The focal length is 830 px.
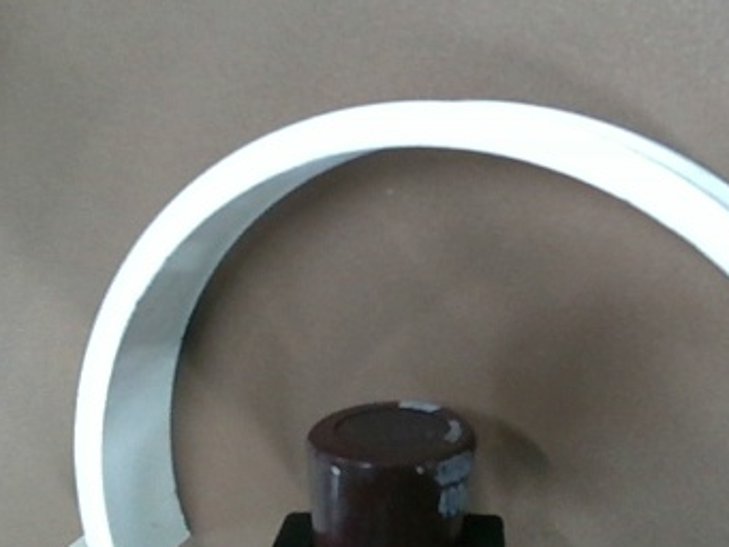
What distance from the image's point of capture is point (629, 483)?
154mm

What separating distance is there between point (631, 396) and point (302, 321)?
0.228 ft

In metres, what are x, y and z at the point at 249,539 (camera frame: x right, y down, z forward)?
(-0.027, 0.063, 0.198)

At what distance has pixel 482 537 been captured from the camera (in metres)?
0.148

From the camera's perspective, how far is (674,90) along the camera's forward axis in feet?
0.446

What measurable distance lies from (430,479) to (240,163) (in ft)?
0.210

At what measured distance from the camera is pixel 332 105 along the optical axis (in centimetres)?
16.4

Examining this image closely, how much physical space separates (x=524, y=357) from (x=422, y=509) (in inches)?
1.57

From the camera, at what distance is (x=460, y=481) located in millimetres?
138

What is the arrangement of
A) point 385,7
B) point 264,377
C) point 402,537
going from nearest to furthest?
1. point 402,537
2. point 385,7
3. point 264,377

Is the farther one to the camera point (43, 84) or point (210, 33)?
point (43, 84)

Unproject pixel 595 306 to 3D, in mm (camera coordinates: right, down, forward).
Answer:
(43, 6, 150)

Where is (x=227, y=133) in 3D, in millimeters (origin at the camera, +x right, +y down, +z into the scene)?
(-28, -29, 175)

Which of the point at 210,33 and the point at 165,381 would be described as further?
the point at 165,381

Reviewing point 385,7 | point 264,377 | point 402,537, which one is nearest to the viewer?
point 402,537

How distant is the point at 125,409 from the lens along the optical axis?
0.590 ft

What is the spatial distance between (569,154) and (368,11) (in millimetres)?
53

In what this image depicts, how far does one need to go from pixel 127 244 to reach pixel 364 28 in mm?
75

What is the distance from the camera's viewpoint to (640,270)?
145 millimetres

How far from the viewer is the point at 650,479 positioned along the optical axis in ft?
0.501

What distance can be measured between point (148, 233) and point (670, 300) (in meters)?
0.097

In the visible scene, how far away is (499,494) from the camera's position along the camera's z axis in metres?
0.167

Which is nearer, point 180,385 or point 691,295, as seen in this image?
point 691,295
